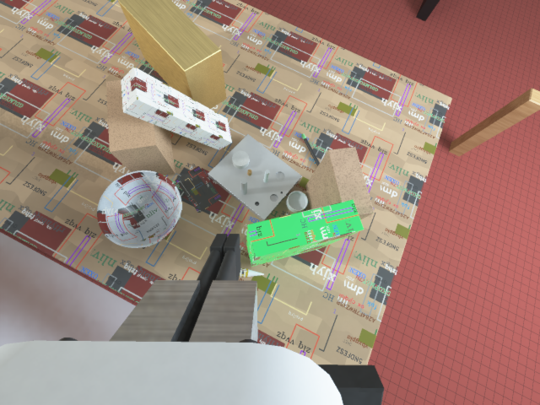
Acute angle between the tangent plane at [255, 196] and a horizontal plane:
0 deg
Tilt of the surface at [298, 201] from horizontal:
0 deg
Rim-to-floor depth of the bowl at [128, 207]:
6 centimetres
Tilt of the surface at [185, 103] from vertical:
39 deg
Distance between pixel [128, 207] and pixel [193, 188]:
12 centimetres
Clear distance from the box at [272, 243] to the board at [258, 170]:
4 centimetres
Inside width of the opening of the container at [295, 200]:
4 centimetres
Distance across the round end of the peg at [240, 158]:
3 centimetres
